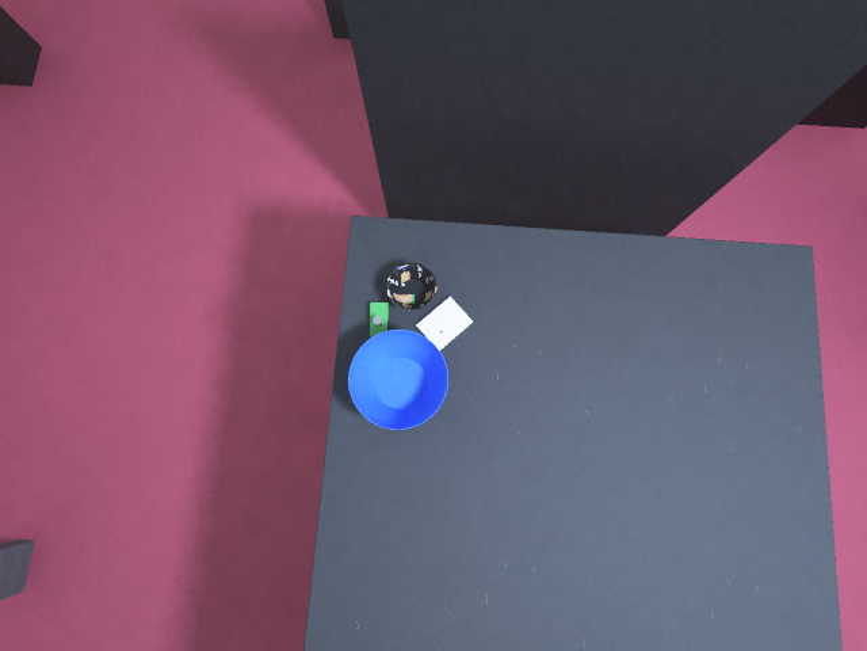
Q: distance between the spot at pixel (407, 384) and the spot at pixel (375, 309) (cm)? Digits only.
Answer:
15.7
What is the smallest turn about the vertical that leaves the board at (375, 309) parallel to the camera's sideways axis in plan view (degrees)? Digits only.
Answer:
89
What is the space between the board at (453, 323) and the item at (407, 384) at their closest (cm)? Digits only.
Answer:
3.4
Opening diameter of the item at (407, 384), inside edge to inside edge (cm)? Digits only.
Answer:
17.4
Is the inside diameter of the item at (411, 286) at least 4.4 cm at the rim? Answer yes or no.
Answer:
yes
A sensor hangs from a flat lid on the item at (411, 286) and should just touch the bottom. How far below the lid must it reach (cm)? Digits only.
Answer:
4.5
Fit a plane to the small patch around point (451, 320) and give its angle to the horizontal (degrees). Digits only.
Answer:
0
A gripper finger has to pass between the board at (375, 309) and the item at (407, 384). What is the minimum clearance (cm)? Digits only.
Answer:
3.1
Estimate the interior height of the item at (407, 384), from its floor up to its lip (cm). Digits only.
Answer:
8.4
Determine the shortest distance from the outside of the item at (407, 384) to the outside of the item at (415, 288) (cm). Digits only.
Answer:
5.1
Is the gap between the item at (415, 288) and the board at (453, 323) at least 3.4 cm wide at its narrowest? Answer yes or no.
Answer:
no
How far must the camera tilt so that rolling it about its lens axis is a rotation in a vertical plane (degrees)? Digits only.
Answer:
78
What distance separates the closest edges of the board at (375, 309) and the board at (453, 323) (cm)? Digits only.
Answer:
5.5
